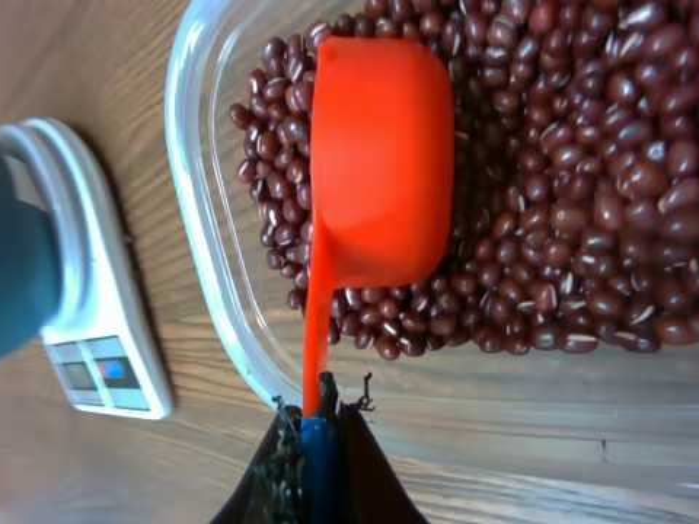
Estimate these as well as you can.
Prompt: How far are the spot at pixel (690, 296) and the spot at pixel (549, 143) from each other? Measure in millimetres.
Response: 45 millimeters

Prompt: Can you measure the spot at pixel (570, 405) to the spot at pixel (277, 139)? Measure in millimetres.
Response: 121 millimeters

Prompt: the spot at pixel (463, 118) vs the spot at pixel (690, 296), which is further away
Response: the spot at pixel (463, 118)

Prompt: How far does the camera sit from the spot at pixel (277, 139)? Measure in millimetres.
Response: 124 millimeters

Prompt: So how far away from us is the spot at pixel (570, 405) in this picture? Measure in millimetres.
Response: 151 millimeters

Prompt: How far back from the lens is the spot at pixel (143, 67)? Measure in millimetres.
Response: 262 millimeters

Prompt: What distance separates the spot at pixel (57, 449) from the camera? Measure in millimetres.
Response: 500 millimeters

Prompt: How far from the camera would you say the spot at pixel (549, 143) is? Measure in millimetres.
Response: 114 millimeters

